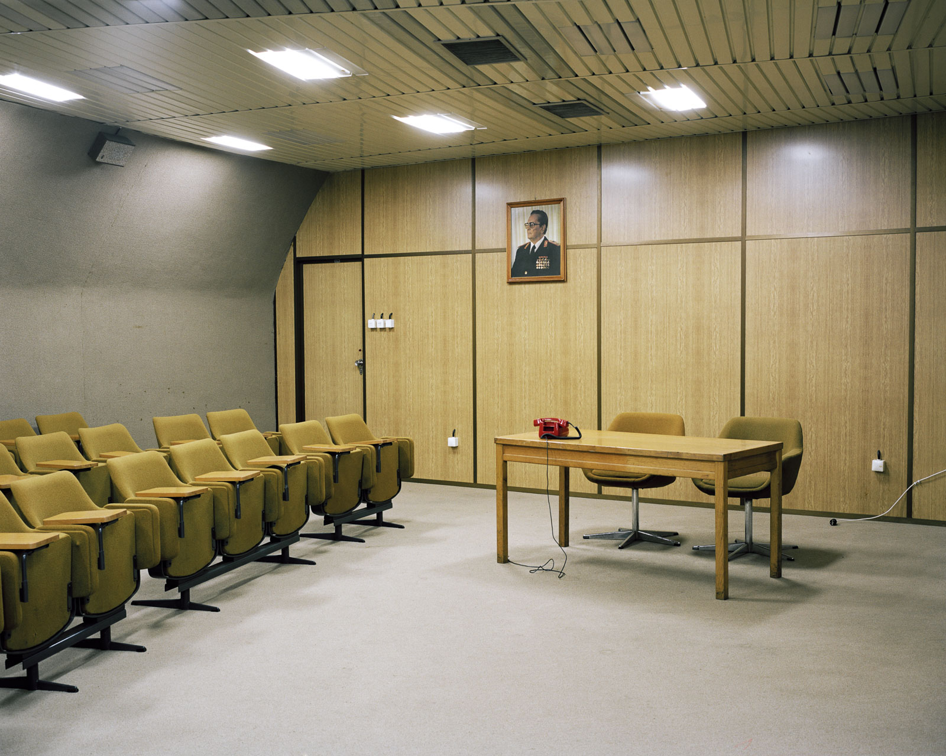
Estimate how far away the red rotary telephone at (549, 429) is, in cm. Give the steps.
Edge pixels: (533, 425), (569, 424)
Physical size across the line of sight ≈ 24.0 cm
Size in pixels = √((569 − 533)² + (425 − 424)²) = 36 px
Focal length ≈ 850 px
Depth = focal length × physical size / size in pixels = 850 × 24.0 / 36 = 566.7 cm
